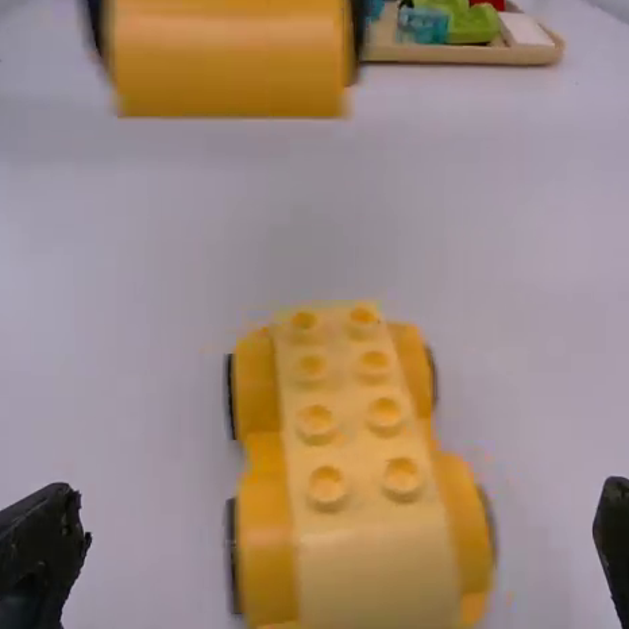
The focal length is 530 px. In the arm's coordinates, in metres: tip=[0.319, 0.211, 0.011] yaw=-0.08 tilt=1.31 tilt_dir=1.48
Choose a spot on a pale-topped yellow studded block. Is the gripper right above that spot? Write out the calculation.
Pale-topped yellow studded block: at (377, 572)
Where the gripper would land: (333, 558)
Offset right in the image ≈ 0.009 m
Offset up in the image ≈ -0.001 m
Image right, in the arm's axes = (cos(yaw), sin(yaw)) = (cos(-0.08), sin(-0.08)) = (0.997, -0.080)
Image up, in the arm's axes = (-sin(yaw), cos(yaw)) = (0.080, 0.997)
Move = offset right × image right + offset up × image up = 0.009 × (0.997, -0.080) + (-0.001) × (0.080, 0.997) = (0.009, -0.002) m
Goal = tip + move = (0.319, 0.211) + (0.009, -0.002) = (0.328, 0.209) m
Length of the move = √(0.009² + (-0.002)²) = 0.009 m
Lined up (within 0.02 m)? 0.009 < 0.02, so yes
